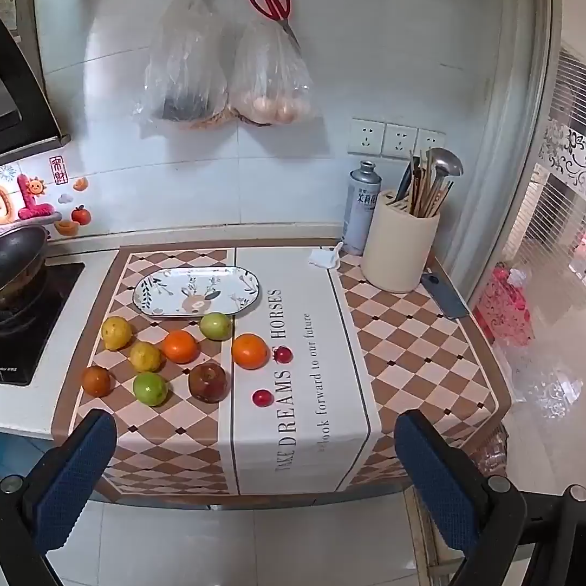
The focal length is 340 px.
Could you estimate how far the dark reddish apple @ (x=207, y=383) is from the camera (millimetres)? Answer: Close to 520 mm.
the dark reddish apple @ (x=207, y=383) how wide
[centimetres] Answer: Close to 6.3 cm.
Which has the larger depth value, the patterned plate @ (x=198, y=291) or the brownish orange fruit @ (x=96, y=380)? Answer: The farther one is the patterned plate.
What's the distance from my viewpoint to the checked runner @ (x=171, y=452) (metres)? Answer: 0.512 m or so.
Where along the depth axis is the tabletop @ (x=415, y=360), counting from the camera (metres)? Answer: Roughly 0.599 m from the viewpoint.
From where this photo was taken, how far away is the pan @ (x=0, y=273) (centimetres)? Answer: It's roughly 70.3 cm from the lens.
